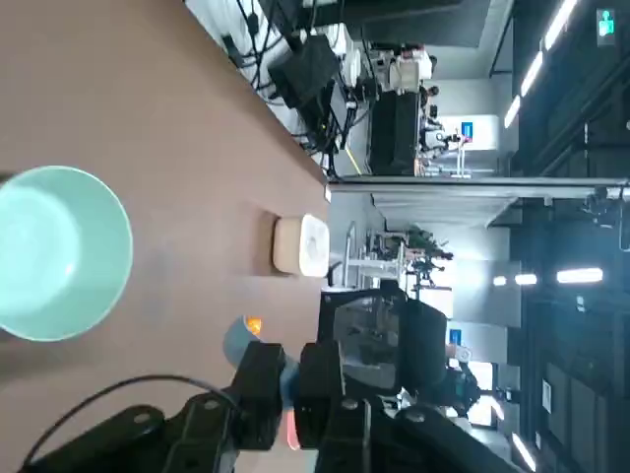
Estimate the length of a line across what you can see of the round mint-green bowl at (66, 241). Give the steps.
True size ≈ 12.0 cm
Edges: (66, 167), (66, 338)
Size in the image = 338 - 167 = 171 px
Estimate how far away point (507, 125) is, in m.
6.016
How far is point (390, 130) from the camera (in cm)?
544.6
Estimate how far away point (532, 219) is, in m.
6.168
